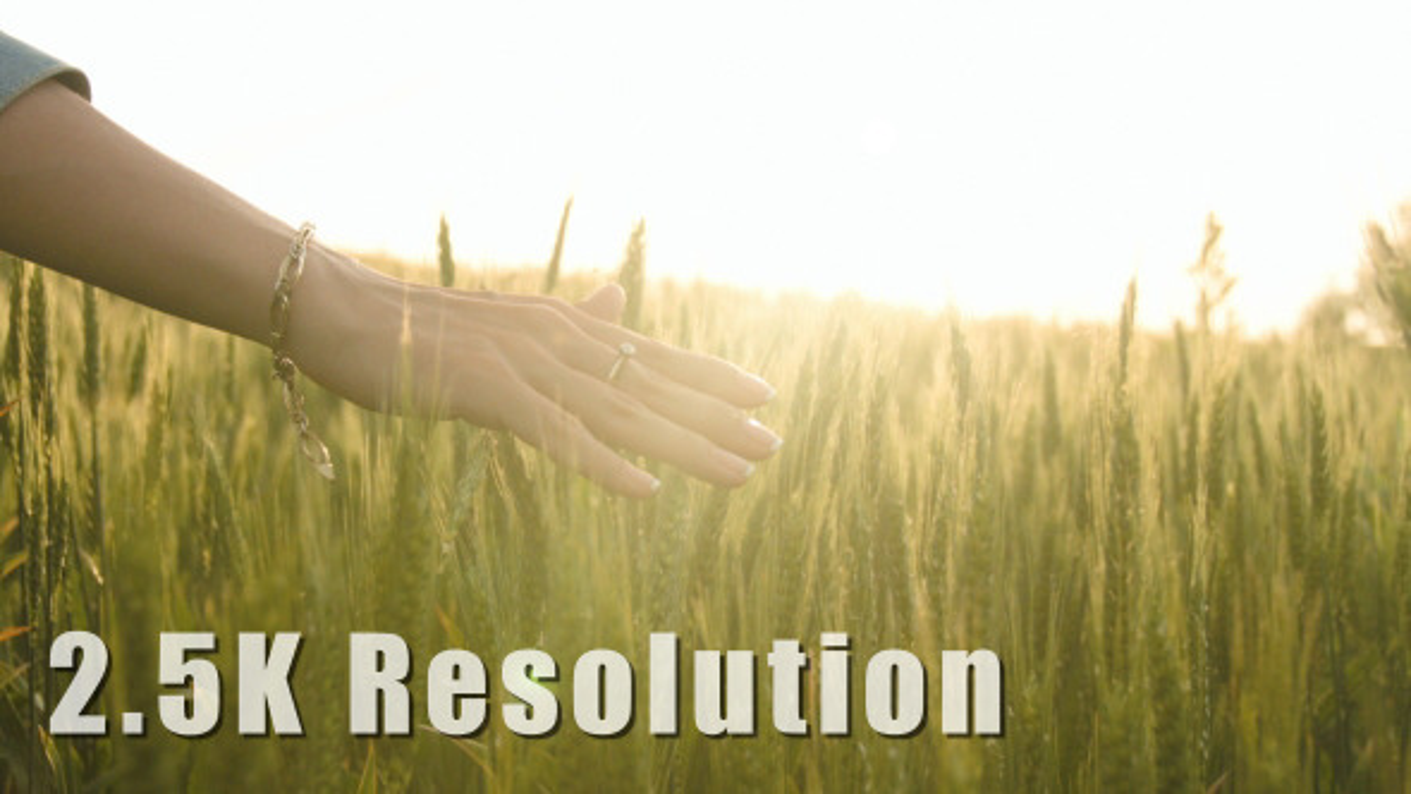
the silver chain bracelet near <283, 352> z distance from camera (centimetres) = 57.7
